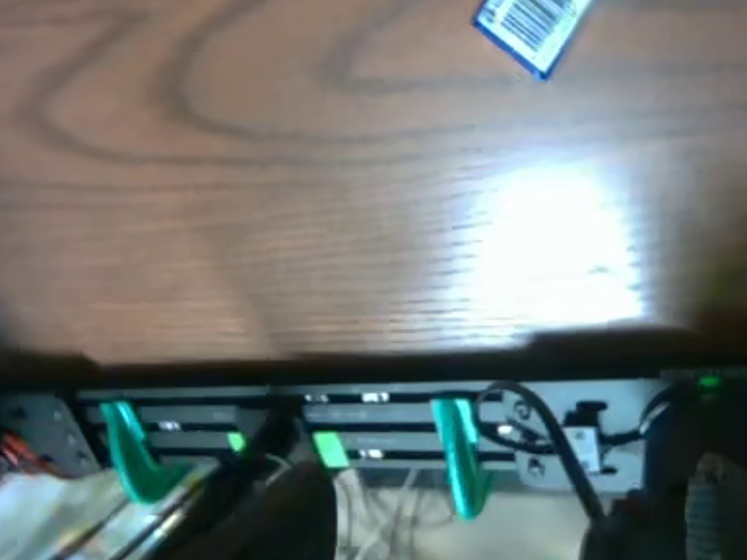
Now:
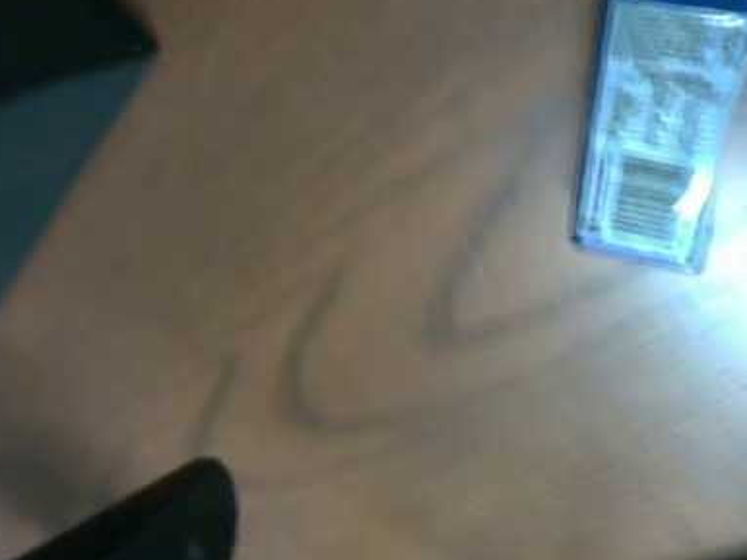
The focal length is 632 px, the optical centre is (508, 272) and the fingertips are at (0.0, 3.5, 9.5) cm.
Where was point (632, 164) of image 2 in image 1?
out of view
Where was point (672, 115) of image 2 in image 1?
out of view
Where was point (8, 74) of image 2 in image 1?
out of view
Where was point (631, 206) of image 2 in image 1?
[522, 12]
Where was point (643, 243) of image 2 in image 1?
[518, 41]
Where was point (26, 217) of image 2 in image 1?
out of view
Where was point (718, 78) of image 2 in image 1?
out of view
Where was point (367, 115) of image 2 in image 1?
out of view
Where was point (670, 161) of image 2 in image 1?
out of view
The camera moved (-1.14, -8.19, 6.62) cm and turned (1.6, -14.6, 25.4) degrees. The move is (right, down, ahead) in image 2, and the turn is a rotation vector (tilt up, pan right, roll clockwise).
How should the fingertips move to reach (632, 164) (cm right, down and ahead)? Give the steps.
In image 1: out of view, so can't triangulate
Depth ≈ 16.9 cm
Right of the camera = (x - centre x) · depth / focal length = (632 - 508) · 16.9 / 632 = 3.3 cm
Down from the camera = (y - centre y) · depth / focal length = (164 - 272) · 16.9 / 632 = -2.9 cm
From the fingertips = (right, down, depth) - fingertips = (3.3, -2.9, 16.9) - (0.0, 3.5, 9.5) = (3.3, -6.4, 7.4) cm
Would closing now pinch that exact spot? no
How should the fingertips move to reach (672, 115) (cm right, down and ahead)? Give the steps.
In image 1: out of view, so can't triangulate
Depth ≈ 15.9 cm
Right of the camera = (x - centre x) · depth / focal length = (672 - 508) · 15.9 / 632 = 4.1 cm
Down from the camera = (y - centre y) · depth / focal length = (115 - 272) · 15.9 / 632 = -3.9 cm
From the fingertips = (right, down, depth) - fingertips = (4.1, -3.9, 15.9) - (0.0, 3.5, 9.5) = (4.1, -7.4, 6.4) cm
Would closing now pinch that exact spot? no
